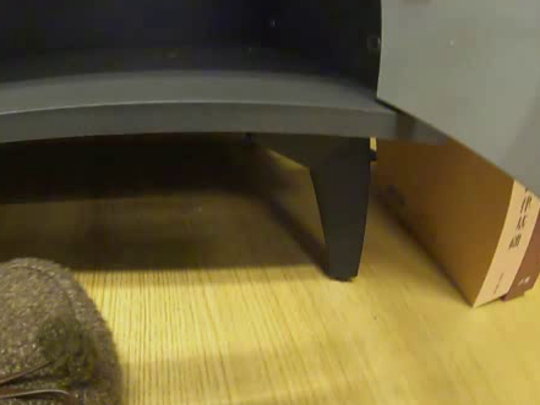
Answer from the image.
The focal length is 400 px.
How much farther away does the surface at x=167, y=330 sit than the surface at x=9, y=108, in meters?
About 0.056 m.
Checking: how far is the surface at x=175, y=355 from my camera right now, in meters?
About 0.178 m.
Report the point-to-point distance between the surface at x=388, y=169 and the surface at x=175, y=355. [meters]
About 0.276 m.
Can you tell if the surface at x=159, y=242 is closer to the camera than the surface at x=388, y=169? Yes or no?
Yes.
